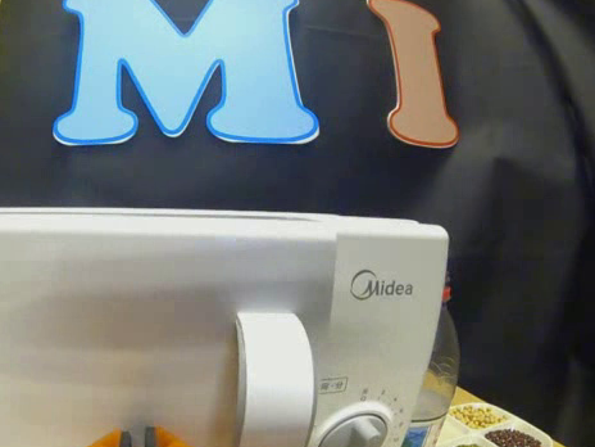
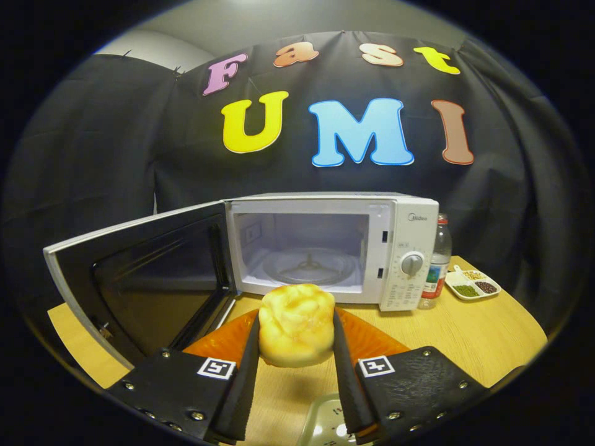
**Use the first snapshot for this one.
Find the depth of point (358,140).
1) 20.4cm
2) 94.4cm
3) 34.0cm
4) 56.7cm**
4

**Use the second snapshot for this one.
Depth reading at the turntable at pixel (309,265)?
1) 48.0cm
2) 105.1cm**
1

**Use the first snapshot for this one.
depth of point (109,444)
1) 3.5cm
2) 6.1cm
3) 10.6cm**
3

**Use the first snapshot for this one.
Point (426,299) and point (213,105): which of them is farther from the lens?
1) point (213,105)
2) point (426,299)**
1

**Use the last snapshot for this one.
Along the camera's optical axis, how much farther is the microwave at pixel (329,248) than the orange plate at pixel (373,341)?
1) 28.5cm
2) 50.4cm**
2

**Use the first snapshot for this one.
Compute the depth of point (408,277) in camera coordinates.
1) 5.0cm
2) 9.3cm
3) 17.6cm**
3

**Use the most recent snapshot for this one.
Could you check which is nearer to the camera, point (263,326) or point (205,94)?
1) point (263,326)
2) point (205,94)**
1

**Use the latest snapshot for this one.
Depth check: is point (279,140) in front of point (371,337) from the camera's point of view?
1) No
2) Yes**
1

